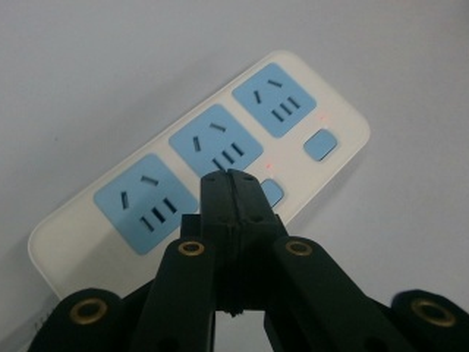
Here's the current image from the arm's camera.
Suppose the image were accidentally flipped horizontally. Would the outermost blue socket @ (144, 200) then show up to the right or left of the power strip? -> Right.
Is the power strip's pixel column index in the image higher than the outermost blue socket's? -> Yes.
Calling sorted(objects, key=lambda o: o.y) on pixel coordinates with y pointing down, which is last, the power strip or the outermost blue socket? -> The outermost blue socket.
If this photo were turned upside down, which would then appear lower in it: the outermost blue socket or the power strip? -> The power strip.
